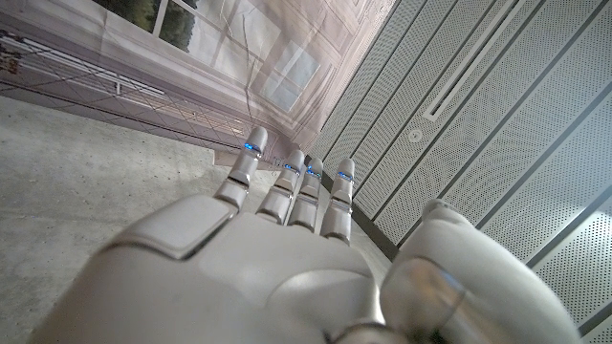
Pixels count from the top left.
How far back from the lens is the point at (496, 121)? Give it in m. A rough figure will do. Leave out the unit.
1.02
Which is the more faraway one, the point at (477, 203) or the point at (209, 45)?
point at (477, 203)
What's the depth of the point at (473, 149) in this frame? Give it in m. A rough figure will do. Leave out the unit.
1.05
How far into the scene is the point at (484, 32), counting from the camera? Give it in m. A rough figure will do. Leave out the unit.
1.13
